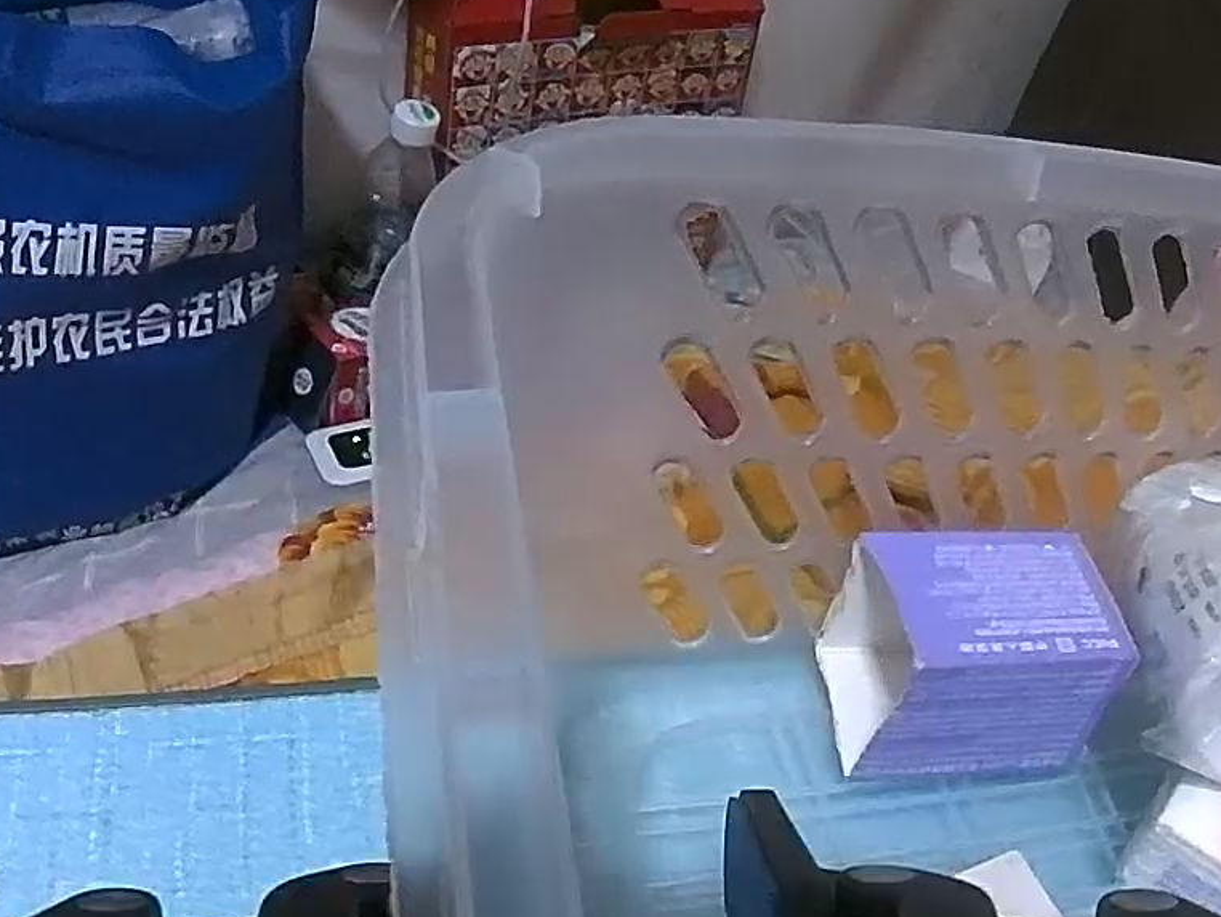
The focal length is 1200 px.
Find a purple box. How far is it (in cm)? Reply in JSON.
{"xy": [963, 653], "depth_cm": 22.2}
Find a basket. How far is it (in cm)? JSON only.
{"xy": [662, 356], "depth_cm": 21.3}
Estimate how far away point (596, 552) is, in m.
0.238
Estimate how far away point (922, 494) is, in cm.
24.4
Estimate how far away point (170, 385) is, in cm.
66.0
